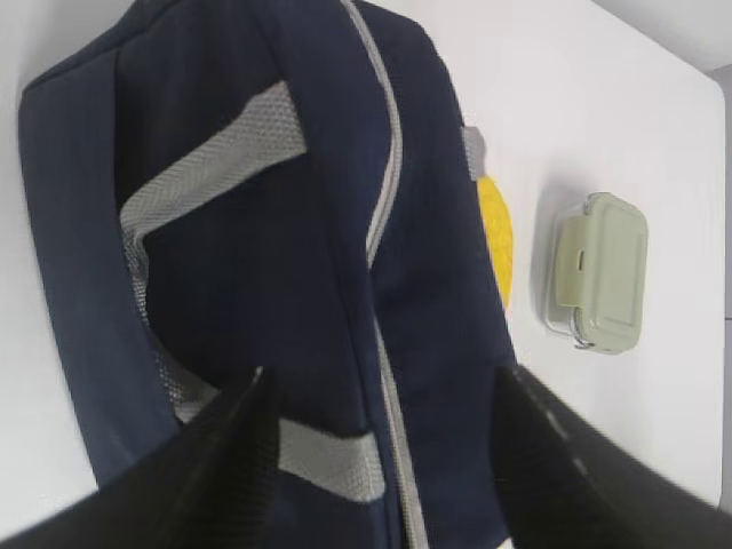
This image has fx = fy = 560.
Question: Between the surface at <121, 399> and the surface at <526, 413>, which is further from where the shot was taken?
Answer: For the surface at <526, 413> versus the surface at <121, 399>, the deeper object is the surface at <121, 399>.

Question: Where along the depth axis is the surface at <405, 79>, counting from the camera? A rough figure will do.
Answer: The range from the camera to the surface at <405, 79> is 19 centimetres.

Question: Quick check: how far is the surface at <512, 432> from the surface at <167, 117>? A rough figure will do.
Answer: A straight line from the surface at <512, 432> to the surface at <167, 117> would be 15 centimetres long.

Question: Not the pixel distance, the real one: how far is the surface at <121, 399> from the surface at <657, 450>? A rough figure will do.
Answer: The straight-line distance between the surface at <121, 399> and the surface at <657, 450> is 60 centimetres.

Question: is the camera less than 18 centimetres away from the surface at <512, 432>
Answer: Yes

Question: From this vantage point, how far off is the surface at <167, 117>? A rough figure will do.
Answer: The surface at <167, 117> has a depth from the camera of 20 centimetres.

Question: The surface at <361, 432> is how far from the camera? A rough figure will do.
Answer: The camera is separated from the surface at <361, 432> by 16 centimetres.

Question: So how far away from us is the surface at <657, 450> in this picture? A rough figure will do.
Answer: From the lens, the surface at <657, 450> is about 64 centimetres away.

